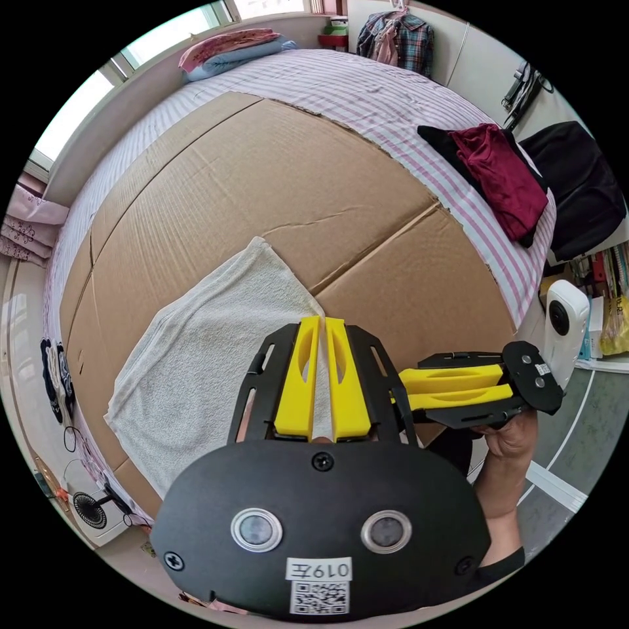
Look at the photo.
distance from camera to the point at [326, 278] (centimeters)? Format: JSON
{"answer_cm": 26.3}
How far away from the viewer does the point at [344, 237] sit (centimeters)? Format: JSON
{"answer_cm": 26.4}
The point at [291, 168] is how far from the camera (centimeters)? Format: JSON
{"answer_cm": 26.9}
